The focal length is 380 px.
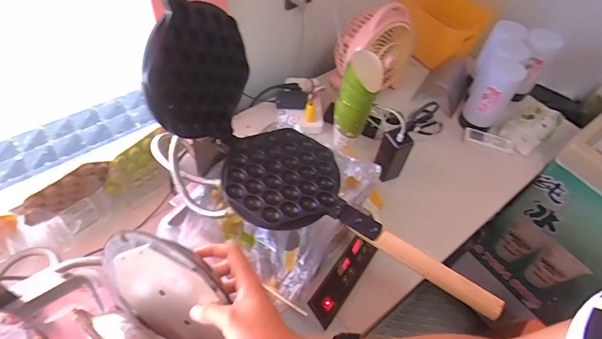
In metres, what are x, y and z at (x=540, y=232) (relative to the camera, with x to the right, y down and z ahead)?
(0.655, 0.171, 1.024)

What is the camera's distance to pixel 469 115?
0.989 metres

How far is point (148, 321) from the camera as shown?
491mm

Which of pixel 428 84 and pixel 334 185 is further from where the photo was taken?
pixel 428 84

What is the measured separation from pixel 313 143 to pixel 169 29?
289 millimetres

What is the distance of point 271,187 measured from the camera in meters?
0.604

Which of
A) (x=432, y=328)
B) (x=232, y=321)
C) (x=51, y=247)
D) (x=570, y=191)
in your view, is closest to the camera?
(x=232, y=321)

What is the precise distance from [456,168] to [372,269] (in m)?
0.447

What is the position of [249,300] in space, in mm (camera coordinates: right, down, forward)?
(-51, 130, 378)

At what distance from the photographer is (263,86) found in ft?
3.909

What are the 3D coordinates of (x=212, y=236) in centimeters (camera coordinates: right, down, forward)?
(-16.2, 12.2, 70.0)

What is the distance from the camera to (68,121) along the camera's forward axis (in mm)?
2239

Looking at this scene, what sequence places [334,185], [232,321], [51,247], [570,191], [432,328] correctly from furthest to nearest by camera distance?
[432,328], [570,191], [51,247], [334,185], [232,321]

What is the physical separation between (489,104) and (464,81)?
18.9 centimetres

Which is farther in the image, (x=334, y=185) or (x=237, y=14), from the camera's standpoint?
(x=237, y=14)

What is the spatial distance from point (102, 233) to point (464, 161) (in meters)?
0.878

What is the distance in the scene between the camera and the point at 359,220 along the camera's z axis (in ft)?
1.888

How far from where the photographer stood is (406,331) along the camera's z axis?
1.439m

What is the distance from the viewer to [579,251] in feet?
3.133

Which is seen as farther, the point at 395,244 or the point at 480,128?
the point at 480,128

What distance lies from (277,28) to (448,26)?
0.463 metres

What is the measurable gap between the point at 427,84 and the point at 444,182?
28.6cm

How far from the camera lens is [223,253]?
42.1 cm
